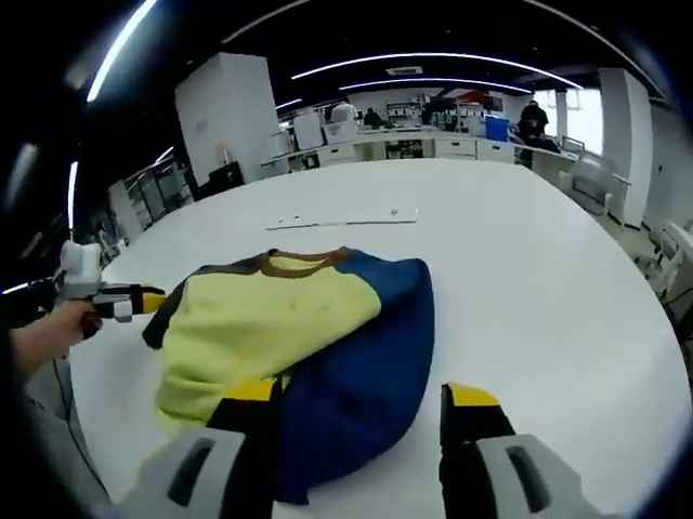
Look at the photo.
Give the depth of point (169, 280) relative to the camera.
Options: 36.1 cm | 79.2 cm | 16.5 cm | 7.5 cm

36.1 cm

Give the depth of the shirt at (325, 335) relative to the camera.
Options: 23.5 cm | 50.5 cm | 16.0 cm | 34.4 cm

16.0 cm

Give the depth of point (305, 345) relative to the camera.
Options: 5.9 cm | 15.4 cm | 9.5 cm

15.4 cm

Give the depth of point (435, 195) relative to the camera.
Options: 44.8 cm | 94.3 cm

44.8 cm

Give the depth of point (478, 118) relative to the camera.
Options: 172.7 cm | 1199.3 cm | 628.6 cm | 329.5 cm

172.7 cm

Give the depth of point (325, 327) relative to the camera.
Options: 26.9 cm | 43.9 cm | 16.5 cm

16.5 cm

